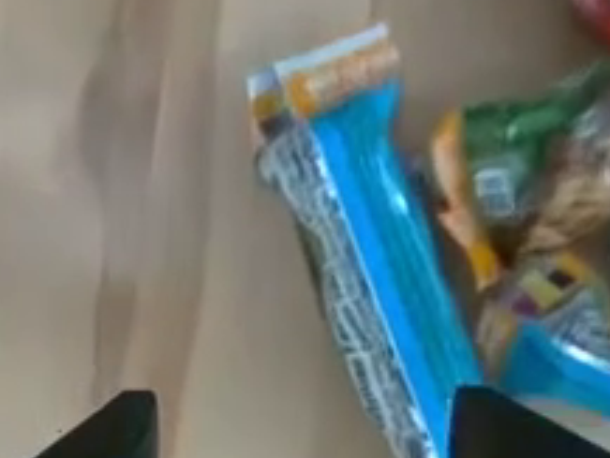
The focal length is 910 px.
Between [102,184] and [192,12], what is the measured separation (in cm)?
4.3

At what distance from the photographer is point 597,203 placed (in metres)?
0.190

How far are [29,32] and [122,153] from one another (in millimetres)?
34

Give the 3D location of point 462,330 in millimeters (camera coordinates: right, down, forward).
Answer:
(32, 21, 189)

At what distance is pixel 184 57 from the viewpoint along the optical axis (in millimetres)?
206

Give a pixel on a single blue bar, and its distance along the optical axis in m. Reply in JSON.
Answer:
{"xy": [369, 316], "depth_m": 0.187}

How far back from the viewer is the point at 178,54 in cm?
20.6

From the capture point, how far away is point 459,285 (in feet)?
0.657

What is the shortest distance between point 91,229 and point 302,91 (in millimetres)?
57

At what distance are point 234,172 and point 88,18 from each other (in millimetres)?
47

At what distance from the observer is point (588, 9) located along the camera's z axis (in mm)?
198

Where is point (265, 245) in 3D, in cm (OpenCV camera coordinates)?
(-0.9, 0.4, 20.7)

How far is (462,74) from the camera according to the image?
0.685 ft

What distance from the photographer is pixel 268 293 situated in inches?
8.16

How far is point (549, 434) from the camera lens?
0.305 feet
